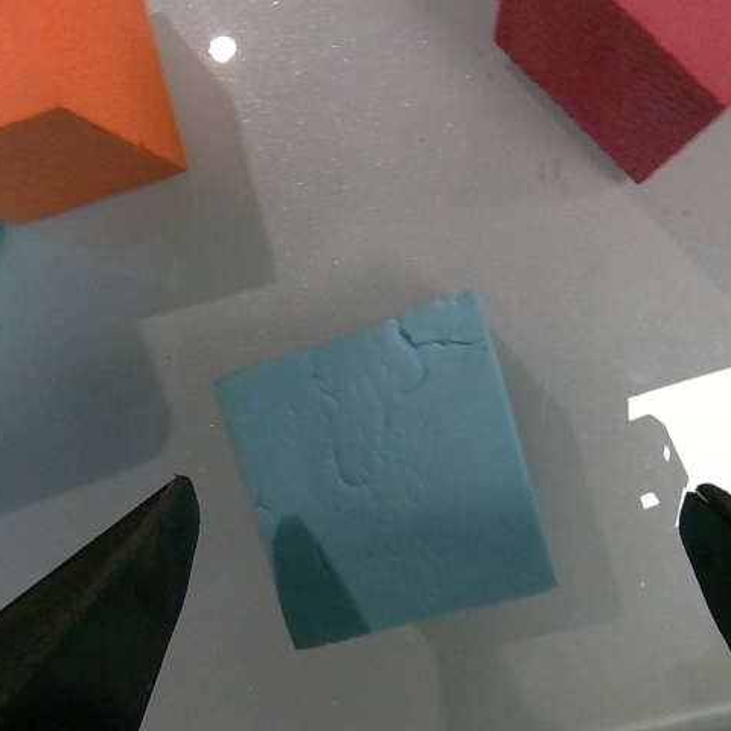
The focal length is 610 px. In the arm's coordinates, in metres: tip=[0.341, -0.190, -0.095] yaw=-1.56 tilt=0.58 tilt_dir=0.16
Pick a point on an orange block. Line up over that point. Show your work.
Orange block: pixel (15, 76)
Where the gripper would land: (432, 486)
Offset right in the picture ≈ -0.092 m
Offset up in the picture ≈ 0.085 m
Picture right, in the arm's axes = (cos(yaw), sin(yaw)) = (cos(-1.56), sin(-1.56)) = (0.011, -1.000)
Picture up, in the arm's axes = (-sin(yaw), cos(yaw)) = (1.000, 0.011)
Move = offset right × picture right + offset up × picture up = -0.092 × (0.011, -1.000) + 0.085 × (1.000, 0.011) = (0.084, 0.093) m
Goal = tip + move = (0.341, -0.190) + (0.084, 0.093) = (0.425, -0.097) m
Distance to move = √(0.084² + 0.093²) = 0.125 m
Lined up before the move (within 0.02 m)? 0.125 ≥ 0.02, so no
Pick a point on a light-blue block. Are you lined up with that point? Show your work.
Light-blue block: pixel (383, 456)
Where the gripper would land: (432, 486)
Offset right in the picture ≈ -0.010 m
Offset up in the picture ≈ 0.005 m
Picture right, in the arm's axes = (cos(yaw), sin(yaw)) = (cos(-1.56), sin(-1.56)) = (0.011, -1.000)
Picture up, in the arm's axes = (-sin(yaw), cos(yaw)) = (1.000, 0.011)
Move = offset right × picture right + offset up × picture up = -0.010 × (0.011, -1.000) + 0.005 × (1.000, 0.011) = (0.005, 0.010) m
Goal = tip + move = (0.341, -0.190) + (0.005, 0.010) = (0.346, -0.180) m
Distance to move = √(0.005² + 0.010²) = 0.011 m
Lined up (within 0.02 m)? 0.011 < 0.02, so yes
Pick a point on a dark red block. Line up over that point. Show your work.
Dark red block: pixel (655, 60)
Where the gripper would land: (432, 486)
Offset right in the picture ≈ 0.043 m
Offset up in the picture ≈ 0.086 m
Picture right, in the arm's axes = (cos(yaw), sin(yaw)) = (cos(-1.56), sin(-1.56)) = (0.011, -1.000)
Picture up, in the arm's axes = (-sin(yaw), cos(yaw)) = (1.000, 0.011)
Move = offset right × picture right + offset up × picture up = 0.043 × (0.011, -1.000) + 0.086 × (1.000, 0.011) = (0.086, -0.042) m
Goal = tip + move = (0.341, -0.190) + (0.086, -0.042) = (0.427, -0.232) m
Distance to move = √(0.086² + (-0.042)²) = 0.096 m
Lined up before the move (within 0.02 m)? 0.096 ≥ 0.02, so no
